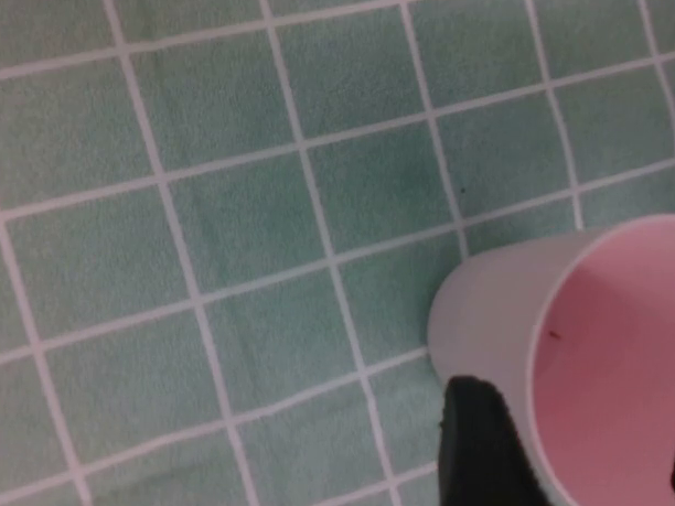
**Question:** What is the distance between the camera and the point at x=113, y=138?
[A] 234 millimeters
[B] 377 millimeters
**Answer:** A

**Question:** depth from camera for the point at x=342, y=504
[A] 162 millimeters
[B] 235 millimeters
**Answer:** B

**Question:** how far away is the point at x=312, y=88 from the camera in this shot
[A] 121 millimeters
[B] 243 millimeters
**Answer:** B

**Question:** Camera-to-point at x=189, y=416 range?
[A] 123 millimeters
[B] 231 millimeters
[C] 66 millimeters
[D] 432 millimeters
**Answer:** B

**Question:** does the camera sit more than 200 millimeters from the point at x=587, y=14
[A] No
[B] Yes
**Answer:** B

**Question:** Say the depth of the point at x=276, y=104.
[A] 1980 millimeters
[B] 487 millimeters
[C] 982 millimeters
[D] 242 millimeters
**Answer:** D

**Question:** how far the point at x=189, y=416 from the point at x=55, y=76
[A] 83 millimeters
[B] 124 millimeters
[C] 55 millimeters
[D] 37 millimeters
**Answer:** B

